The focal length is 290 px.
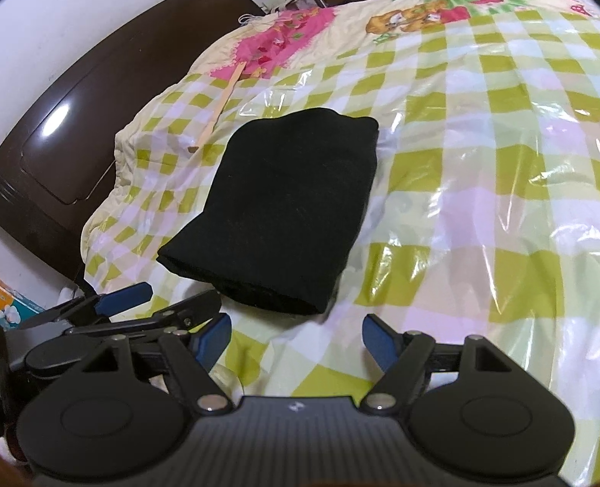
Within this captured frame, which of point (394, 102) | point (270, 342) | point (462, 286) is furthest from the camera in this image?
point (394, 102)

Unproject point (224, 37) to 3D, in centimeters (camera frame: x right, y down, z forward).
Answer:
(-28.5, -78.8, 84.5)

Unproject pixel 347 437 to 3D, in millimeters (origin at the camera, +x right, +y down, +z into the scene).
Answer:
(9, 38, 45)

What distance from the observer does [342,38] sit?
0.683 metres

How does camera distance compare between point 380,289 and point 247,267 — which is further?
point 247,267

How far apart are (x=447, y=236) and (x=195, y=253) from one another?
234 millimetres

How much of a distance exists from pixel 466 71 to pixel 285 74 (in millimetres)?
476

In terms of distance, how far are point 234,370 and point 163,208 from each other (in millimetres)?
466

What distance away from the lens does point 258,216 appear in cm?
28.0

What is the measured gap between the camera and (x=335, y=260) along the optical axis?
0.240 m

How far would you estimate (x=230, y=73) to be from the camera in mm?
767

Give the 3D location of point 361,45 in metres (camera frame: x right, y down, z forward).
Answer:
(0.153, -0.497, 0.572)

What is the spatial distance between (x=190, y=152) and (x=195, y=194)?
164 millimetres

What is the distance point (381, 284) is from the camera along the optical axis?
21.2 cm

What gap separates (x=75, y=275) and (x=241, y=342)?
0.786 m

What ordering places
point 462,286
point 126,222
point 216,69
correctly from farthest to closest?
point 216,69, point 126,222, point 462,286

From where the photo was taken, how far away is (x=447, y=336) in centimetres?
15.9

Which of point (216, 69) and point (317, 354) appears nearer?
point (317, 354)

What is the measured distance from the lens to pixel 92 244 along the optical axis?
0.606 meters

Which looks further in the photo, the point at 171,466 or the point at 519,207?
the point at 519,207

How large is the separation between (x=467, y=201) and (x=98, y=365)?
259 mm

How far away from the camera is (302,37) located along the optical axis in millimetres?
824

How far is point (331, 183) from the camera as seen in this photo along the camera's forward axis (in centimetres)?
26.7
